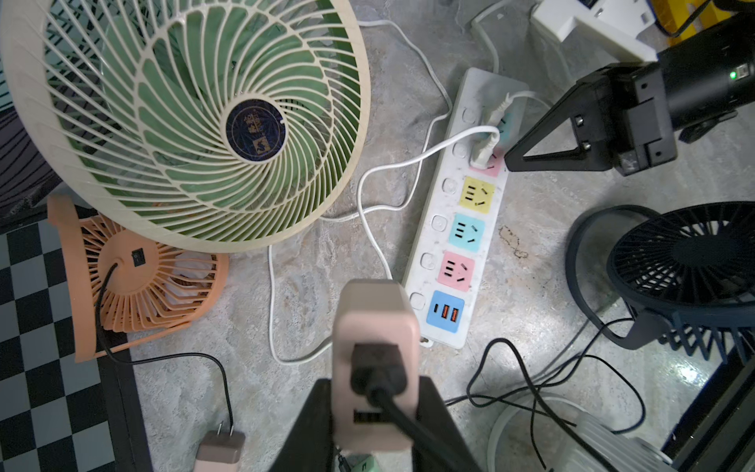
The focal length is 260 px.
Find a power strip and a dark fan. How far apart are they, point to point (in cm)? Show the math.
Power strip: pixel (457, 228), depth: about 28.7 cm
Dark fan: pixel (682, 261), depth: about 23.3 cm
Offset in the image plane: about 18.5 cm
Depth offset = 28.7 - 23.3 = 5.4 cm
Total distance = sqrt(offset in the image plane^2 + depth offset^2) = sqrt(18.5^2 + 5.4^2) = 19.3 cm
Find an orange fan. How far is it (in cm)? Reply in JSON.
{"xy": [166, 284], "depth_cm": 26.8}
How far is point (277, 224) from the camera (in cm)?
26.3
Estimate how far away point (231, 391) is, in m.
0.294
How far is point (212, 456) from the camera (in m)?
0.258
